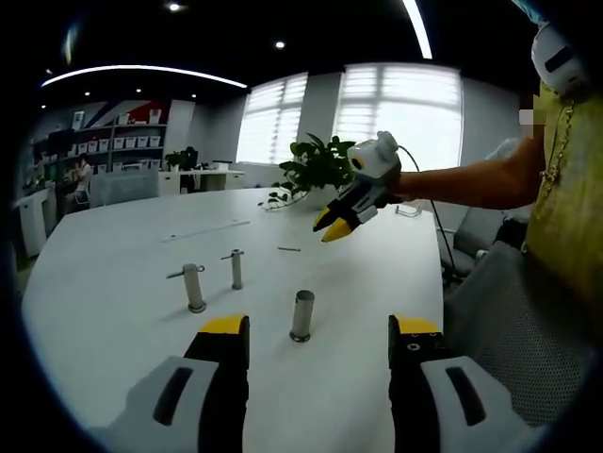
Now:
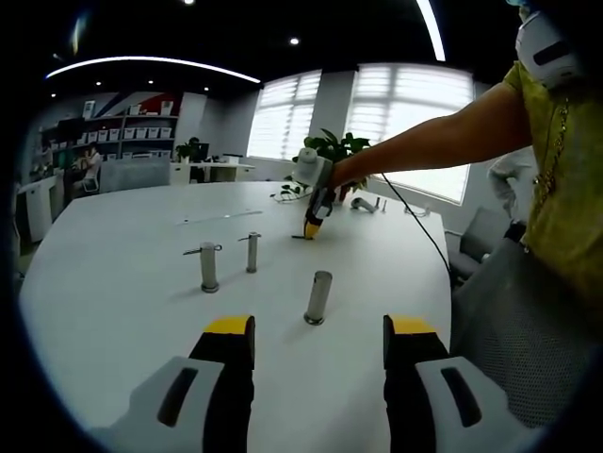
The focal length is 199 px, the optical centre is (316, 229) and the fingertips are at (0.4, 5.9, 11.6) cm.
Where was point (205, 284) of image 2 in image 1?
[192, 304]
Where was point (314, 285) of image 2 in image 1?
[296, 305]
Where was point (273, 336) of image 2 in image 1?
[263, 350]
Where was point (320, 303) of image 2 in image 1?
[305, 322]
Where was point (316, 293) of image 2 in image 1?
[299, 313]
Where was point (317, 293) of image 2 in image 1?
[300, 312]
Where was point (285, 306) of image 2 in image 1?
[271, 322]
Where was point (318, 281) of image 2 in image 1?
[300, 302]
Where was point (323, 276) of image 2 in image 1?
[305, 297]
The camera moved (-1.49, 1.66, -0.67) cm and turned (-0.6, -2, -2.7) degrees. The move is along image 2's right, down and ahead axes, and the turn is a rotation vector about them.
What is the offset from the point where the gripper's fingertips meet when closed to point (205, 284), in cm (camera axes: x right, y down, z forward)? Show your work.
Match in image 1: (192, 304)
Lens distortion: too large to triangulate
Estimated depth ~ 22.4 cm
Right of the camera ~ -14.4 cm
Down from the camera ~ 7.1 cm
From the fingertips = (right, down, depth) - fingertips = (-14.4, 7.1, 22.4) - (0.4, 5.9, 11.6) = (-14.8, 1.2, 10.8) cm
Is that point where the fingertips would close? no
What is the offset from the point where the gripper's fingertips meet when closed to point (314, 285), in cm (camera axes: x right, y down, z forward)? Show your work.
Match in image 1: (296, 305)
Lens distortion: too large to triangulate
Estimated depth ~ 20.6 cm
Right of the camera = (x - centre x) * depth / focal length = (314 - 316) * 20.6 / 199 = -0.2 cm
Down from the camera = (y - centre y) * depth / focal length = (285 - 229) * 20.6 / 199 = 5.8 cm
From the fingertips = (right, down, depth) - fingertips = (-0.2, 5.8, 20.6) - (0.4, 5.9, 11.6) = (-0.6, -0.1, 9.0) cm
Is that point where the fingertips would close? no
